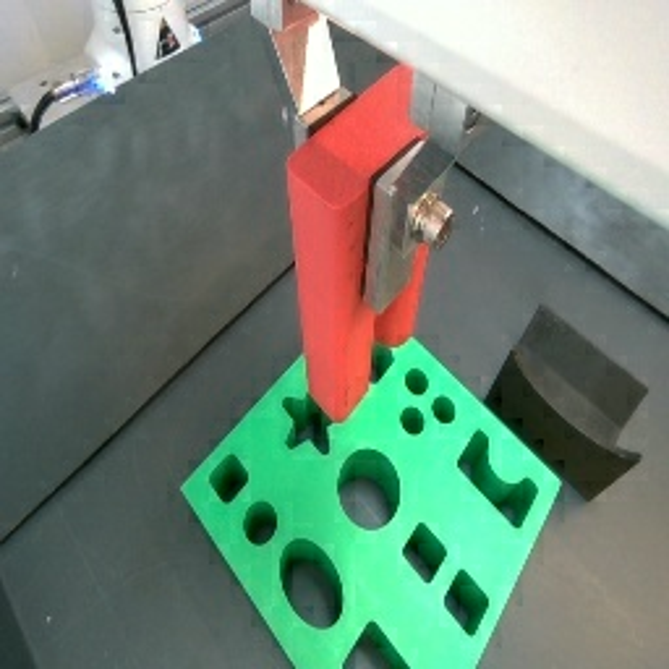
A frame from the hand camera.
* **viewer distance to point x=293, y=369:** 39.2 centimeters.
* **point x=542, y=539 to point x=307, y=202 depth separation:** 25.2 centimeters.
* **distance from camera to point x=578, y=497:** 39.5 centimeters.
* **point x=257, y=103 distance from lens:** 46.6 centimeters.
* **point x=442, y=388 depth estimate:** 38.9 centimeters.
